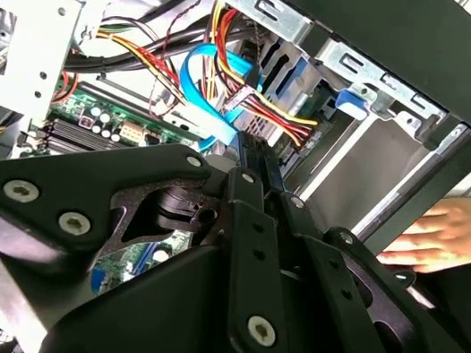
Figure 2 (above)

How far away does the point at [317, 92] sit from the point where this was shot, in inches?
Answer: 7.9 inches
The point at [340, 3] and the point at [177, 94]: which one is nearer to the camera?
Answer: the point at [340, 3]
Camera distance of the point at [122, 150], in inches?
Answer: 3.9 inches
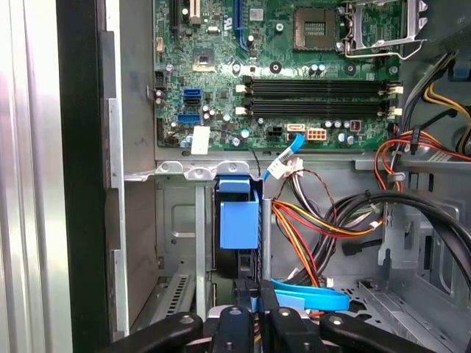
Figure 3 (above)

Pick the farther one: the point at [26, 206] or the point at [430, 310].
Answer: the point at [26, 206]
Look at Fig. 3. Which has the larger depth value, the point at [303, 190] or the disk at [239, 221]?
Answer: the point at [303, 190]
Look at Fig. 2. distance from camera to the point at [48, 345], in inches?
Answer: 2.1 inches
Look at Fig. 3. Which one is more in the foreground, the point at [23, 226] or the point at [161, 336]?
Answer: the point at [161, 336]
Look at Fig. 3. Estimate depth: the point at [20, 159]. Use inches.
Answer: 12.4 inches
